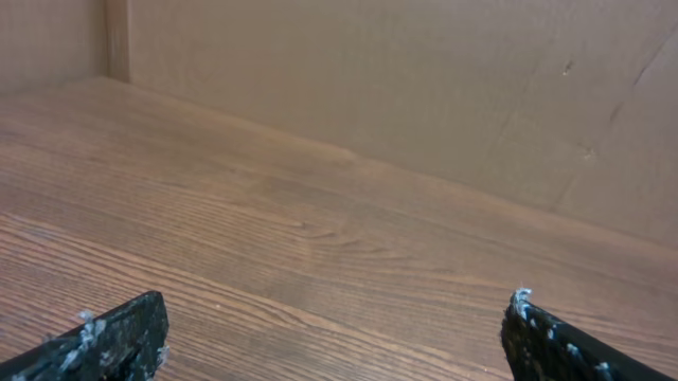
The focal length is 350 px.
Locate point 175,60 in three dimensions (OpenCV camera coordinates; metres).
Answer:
(-0.295, -0.234, 0.612)

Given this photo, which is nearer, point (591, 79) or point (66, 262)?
point (66, 262)

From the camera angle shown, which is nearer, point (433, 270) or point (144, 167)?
point (433, 270)

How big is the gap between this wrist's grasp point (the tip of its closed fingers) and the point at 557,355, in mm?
53

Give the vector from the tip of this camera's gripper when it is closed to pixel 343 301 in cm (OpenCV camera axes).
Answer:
(0.4, 6.8, 22.4)

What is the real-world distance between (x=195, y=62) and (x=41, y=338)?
1.650ft

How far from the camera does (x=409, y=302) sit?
1.111 ft

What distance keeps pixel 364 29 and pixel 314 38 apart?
83mm

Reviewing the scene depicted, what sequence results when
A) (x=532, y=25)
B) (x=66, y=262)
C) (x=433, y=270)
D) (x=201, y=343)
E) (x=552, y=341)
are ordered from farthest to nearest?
(x=532, y=25)
(x=433, y=270)
(x=66, y=262)
(x=201, y=343)
(x=552, y=341)

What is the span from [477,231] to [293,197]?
262 mm

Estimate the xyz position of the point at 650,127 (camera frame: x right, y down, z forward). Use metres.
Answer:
(0.480, -0.099, 0.527)

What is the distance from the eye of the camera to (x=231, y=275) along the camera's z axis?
31.4 cm

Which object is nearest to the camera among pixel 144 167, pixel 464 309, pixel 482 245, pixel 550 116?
pixel 464 309

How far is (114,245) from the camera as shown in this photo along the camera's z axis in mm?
310

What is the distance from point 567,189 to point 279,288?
53.5cm

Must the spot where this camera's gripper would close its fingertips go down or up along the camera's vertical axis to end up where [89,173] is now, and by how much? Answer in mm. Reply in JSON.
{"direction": "up", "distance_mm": 55}

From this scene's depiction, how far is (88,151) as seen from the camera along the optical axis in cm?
42.4

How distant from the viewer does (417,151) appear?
0.607 m

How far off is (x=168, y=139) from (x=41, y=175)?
162 mm

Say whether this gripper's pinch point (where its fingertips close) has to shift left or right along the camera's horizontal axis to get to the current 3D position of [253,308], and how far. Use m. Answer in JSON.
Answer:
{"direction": "left", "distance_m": 0.072}

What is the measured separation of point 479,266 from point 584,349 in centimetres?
37.7

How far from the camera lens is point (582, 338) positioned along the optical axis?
0.070m

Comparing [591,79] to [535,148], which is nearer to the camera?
[591,79]

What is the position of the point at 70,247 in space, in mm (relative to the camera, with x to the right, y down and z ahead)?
(-235, 49, 298)

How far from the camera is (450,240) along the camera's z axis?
1.477ft

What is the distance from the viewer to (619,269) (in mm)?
491

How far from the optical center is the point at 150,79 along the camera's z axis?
637 millimetres
